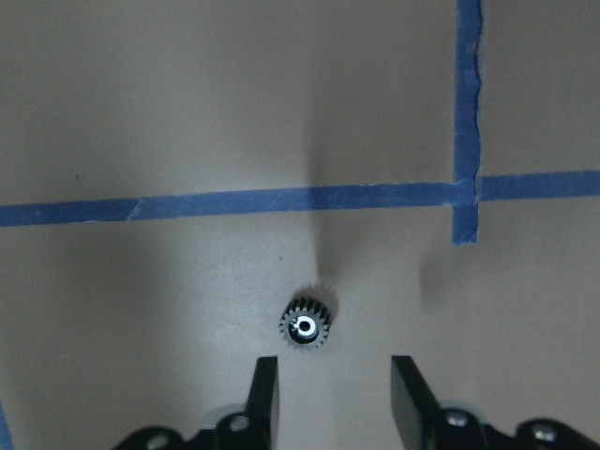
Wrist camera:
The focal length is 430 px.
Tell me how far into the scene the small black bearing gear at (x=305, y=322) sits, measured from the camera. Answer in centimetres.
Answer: About 19.0 cm
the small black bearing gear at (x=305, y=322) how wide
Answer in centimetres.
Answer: About 2.2 cm
